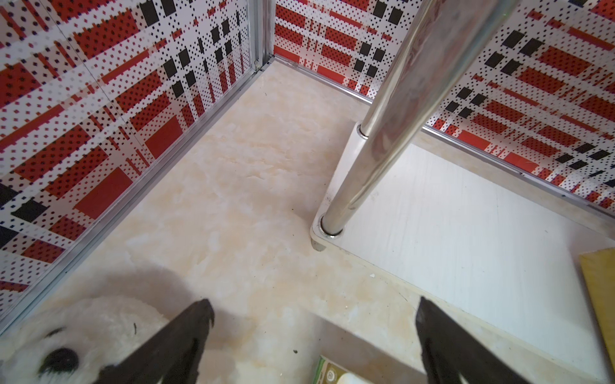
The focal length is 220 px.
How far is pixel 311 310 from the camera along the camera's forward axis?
265mm

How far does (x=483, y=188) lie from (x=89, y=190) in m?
0.552

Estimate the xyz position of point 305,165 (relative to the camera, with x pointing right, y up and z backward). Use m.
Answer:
(-0.008, 0.038, -0.363)

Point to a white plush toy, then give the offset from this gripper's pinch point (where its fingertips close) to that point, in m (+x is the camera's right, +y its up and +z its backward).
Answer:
(84, 332), offset (-0.169, -0.049, -0.065)

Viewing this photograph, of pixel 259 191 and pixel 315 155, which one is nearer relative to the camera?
pixel 259 191

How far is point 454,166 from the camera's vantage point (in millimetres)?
334

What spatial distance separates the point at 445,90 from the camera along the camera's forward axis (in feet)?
0.289

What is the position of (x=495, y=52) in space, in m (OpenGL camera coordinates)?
(0.320, 0.224, -0.373)

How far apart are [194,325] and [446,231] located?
291 millimetres

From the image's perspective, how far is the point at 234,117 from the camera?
0.381 metres

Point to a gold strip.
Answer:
[599, 300]

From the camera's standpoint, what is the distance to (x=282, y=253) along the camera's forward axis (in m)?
0.290

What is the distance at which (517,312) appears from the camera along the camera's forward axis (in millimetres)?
243

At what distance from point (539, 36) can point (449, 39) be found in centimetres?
43.5

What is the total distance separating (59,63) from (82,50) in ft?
0.081

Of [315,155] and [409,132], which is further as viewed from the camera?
[315,155]

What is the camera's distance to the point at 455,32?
0.261 ft

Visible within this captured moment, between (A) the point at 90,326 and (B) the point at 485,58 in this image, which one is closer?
(A) the point at 90,326

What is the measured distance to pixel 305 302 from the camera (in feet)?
0.878
